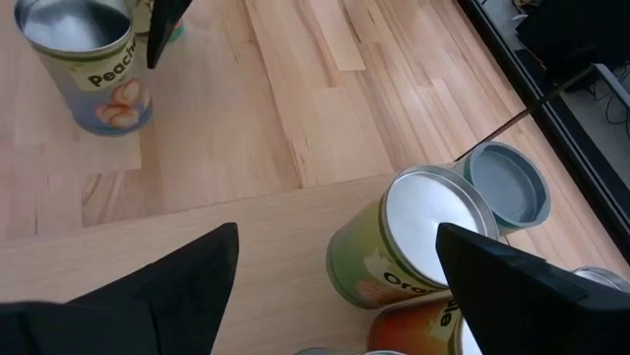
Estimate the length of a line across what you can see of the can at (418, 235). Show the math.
Physical span ~ 11.4 cm
Edge pixels: (348, 300), (472, 186)
Span in pixels = sqrt((472 - 348)**2 + (300 - 186)**2) = 168 px
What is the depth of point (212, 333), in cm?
8.5
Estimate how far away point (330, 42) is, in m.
0.42
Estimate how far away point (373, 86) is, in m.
0.41
